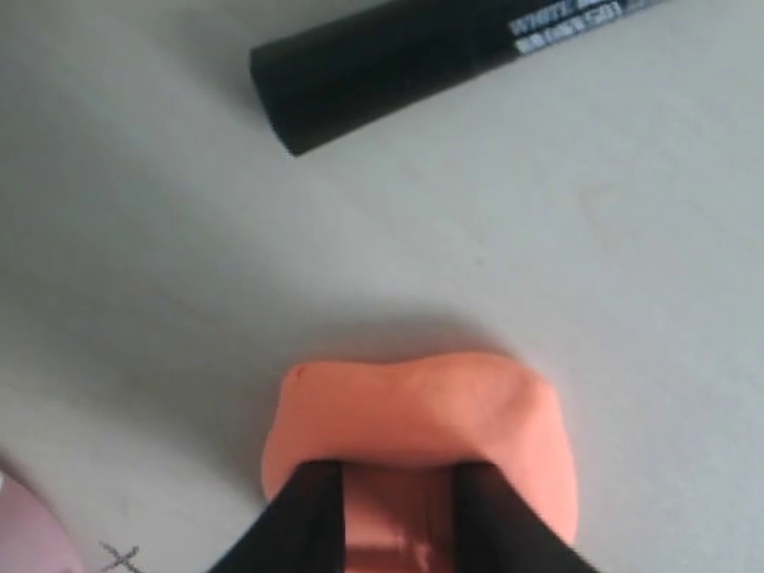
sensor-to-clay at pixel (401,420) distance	0.112 m.
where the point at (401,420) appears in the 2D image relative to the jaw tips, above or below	Above.
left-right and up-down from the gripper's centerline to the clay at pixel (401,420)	Left by 0.000 m and up by 0.018 m.
